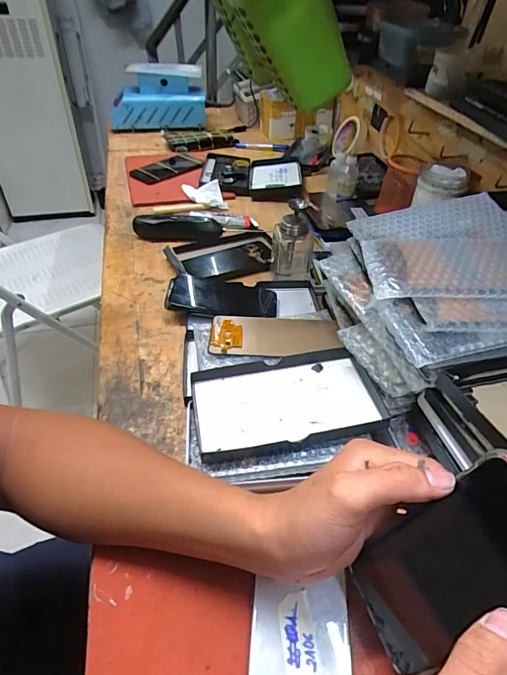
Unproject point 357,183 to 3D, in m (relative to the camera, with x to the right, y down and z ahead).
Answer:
(0.198, -0.293, 0.797)

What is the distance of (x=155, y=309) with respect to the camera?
1.821ft

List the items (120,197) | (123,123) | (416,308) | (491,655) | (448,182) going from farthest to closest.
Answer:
(123,123) > (120,197) > (448,182) > (416,308) > (491,655)

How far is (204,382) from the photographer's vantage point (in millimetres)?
445

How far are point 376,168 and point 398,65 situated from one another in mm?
192

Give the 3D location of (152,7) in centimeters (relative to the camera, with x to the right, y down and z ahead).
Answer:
(-40.6, -132.5, 168.2)

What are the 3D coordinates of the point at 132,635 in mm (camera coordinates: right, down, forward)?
(-85, 210, 295)

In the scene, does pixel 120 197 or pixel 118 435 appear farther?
pixel 120 197

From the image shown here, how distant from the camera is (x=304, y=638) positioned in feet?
0.96

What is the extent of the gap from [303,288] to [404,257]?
0.22 metres

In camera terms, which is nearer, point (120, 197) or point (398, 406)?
point (398, 406)

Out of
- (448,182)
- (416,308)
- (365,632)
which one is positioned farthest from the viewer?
(448,182)

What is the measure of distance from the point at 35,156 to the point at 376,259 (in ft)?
5.45

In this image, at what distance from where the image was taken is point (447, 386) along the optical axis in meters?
0.35

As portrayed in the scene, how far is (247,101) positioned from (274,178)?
0.33m

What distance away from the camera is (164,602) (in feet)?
1.02

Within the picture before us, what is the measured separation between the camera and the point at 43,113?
1.50 m

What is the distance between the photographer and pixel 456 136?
0.66 meters

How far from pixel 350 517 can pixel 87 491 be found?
0.19m

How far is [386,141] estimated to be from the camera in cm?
86.2

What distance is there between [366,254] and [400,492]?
0.24 m

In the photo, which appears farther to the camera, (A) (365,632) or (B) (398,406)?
(B) (398,406)

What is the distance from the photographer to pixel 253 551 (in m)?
0.27
